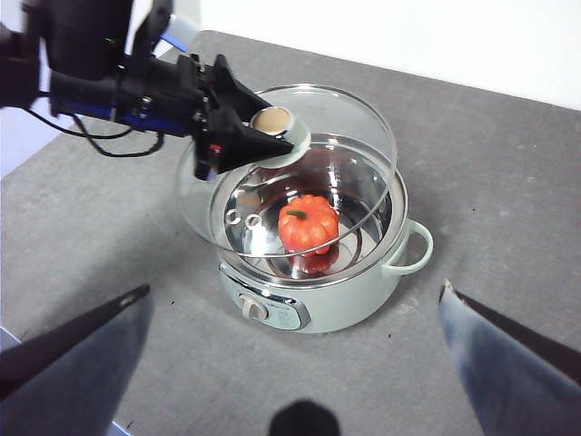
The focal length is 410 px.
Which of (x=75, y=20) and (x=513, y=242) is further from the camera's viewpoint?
(x=513, y=242)

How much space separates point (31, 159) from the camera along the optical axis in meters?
0.815

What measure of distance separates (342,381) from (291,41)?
0.759m

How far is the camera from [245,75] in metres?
0.912

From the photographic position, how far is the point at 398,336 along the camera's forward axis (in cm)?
51.3

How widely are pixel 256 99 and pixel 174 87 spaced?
0.333 feet

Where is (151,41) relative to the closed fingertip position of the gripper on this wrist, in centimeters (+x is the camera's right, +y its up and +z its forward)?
(-12.1, 17.1, 20.6)

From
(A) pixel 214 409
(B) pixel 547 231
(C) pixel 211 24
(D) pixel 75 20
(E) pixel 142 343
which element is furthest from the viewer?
(C) pixel 211 24

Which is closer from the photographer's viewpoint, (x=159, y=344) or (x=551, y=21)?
(x=159, y=344)

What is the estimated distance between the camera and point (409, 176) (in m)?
0.672

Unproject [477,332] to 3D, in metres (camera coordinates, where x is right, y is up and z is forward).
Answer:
(0.047, -0.030, 0.108)

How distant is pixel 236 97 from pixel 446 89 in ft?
1.743

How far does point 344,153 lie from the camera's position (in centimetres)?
52.9

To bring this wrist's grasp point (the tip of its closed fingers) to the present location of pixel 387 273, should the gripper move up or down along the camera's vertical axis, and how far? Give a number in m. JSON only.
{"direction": "down", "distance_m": 0.037}

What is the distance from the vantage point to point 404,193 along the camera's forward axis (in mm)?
469

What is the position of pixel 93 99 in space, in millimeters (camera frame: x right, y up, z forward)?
(-166, 96, 335)

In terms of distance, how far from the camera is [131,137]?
823mm

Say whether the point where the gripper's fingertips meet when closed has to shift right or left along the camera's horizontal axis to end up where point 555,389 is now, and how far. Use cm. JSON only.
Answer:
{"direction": "right", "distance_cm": 5.2}

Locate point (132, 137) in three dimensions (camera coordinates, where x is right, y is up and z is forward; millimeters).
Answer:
(-330, 158, 822)

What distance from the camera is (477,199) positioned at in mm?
628

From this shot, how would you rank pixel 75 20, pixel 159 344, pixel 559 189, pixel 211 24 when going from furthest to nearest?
pixel 211 24
pixel 559 189
pixel 159 344
pixel 75 20

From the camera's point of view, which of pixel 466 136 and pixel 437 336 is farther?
pixel 466 136

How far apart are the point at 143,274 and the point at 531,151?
64.4cm

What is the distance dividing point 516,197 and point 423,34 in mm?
360

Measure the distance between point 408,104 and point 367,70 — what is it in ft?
0.467

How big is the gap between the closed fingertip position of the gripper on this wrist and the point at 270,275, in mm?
307

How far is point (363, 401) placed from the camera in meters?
0.470
